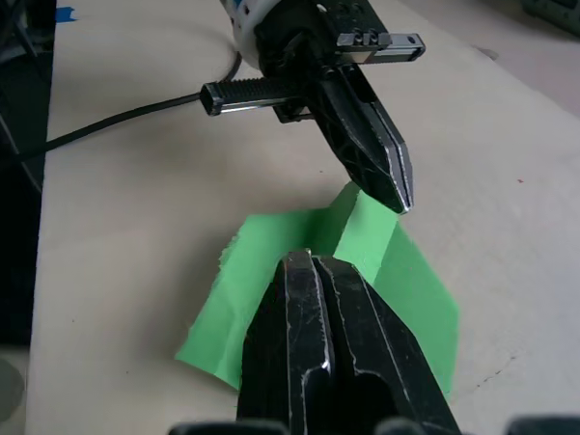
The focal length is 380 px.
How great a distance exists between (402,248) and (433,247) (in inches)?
0.64

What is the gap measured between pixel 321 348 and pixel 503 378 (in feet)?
0.416

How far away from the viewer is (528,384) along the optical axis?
14.7cm

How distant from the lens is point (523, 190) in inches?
8.91

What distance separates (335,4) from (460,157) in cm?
13.3

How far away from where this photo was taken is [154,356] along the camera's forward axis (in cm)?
15.5

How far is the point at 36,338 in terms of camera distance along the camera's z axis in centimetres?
16.0

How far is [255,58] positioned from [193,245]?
104 mm

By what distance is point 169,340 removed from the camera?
160mm

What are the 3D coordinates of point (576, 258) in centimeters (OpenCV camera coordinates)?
(14.8, 2.1, 19.2)

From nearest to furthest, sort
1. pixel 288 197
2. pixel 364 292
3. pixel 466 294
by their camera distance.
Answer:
pixel 364 292 → pixel 466 294 → pixel 288 197

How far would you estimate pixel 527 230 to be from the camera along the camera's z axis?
20.4 centimetres

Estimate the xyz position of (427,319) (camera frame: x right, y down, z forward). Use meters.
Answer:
(0.062, 0.046, 0.170)

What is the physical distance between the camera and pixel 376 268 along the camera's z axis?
0.171 metres

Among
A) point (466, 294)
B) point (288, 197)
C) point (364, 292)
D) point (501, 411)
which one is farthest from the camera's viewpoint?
point (288, 197)

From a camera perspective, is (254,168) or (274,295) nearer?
(274,295)

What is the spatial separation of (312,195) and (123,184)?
112 mm

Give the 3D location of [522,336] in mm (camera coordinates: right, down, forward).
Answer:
(100, 51, 161)

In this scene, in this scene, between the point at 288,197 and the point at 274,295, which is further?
the point at 288,197

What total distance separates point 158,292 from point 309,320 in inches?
5.11

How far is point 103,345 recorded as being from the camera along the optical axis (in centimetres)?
15.8

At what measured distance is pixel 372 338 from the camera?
0.063 m
